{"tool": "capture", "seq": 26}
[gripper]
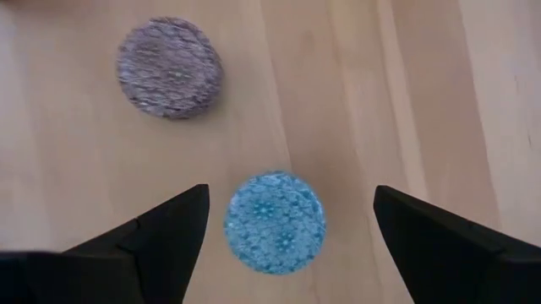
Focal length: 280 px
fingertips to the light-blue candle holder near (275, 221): left 0.7 centimeters, down 4.0 centimeters and forward 4.1 centimeters
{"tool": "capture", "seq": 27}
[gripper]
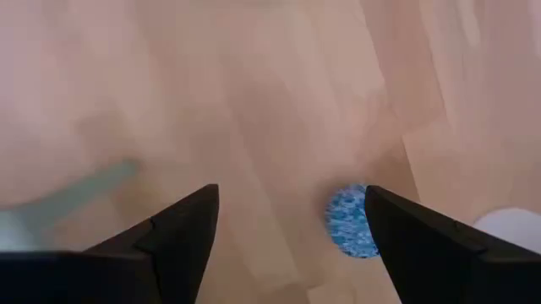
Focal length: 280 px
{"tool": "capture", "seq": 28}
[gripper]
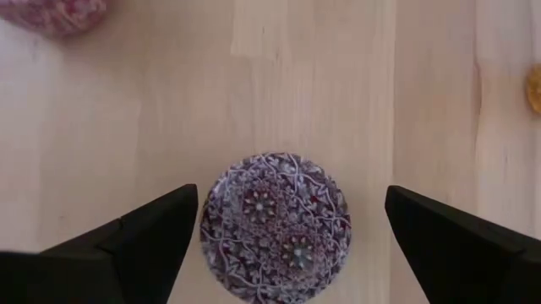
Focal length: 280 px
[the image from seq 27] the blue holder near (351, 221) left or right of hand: right
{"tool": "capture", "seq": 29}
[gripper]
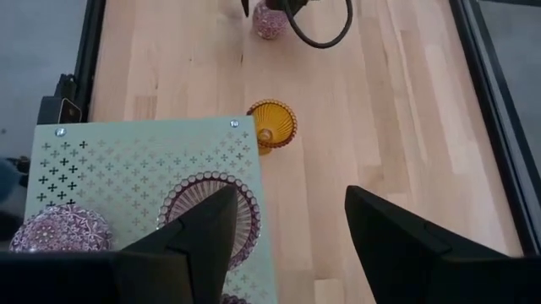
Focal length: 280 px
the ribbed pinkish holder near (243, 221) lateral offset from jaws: left 2.9 centimeters
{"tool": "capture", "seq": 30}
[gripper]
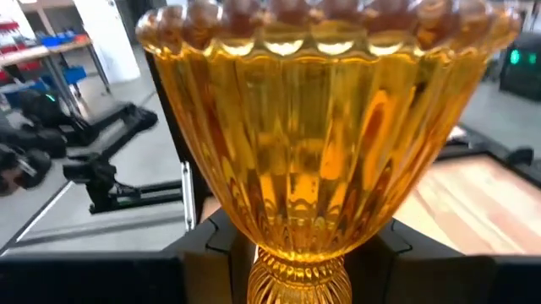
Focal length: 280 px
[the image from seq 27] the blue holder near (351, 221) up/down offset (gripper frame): down 8.2 centimeters
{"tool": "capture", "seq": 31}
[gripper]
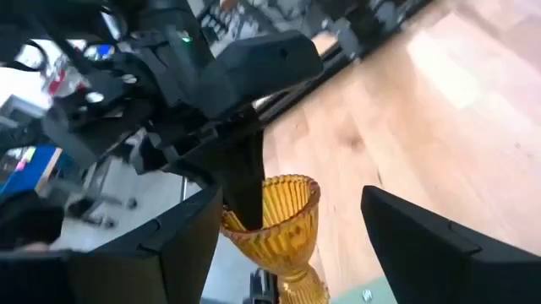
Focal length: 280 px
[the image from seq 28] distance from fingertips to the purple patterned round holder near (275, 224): 1.3 centimeters
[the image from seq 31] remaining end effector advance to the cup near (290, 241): 4.4 centimeters
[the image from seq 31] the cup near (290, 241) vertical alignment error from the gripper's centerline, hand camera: down 5.8 centimeters
